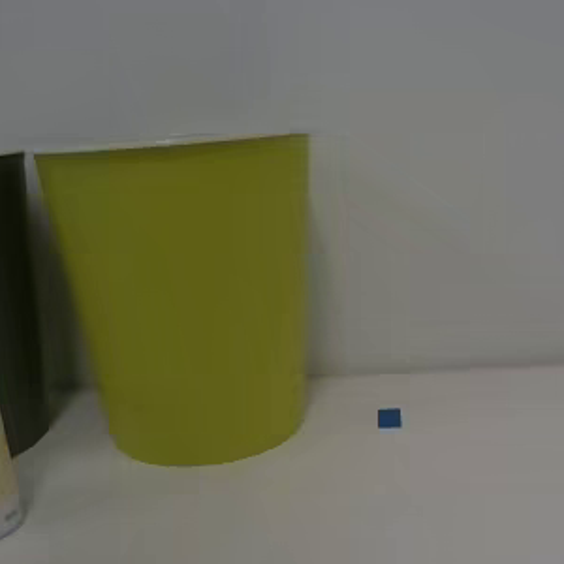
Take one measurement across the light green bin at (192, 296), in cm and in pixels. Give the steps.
True size: about 16.3 cm
Edges: (80, 312), (305, 294)
Apparent size = sqrt((305 - 80)^2 + (312 - 294)^2) = 226 px
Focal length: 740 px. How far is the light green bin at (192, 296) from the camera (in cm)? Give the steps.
Distance from the camera = focal length * true size / apparent size = 740 * 16.3 / 226 = 53.4 cm
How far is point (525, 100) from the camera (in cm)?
60.9
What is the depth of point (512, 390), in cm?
64.5
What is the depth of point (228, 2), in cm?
58.4
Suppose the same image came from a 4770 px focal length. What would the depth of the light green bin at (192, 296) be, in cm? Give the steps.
Distance from the camera = focal length * true size / apparent size = 4770 * 16.3 / 226 = 344.0 cm
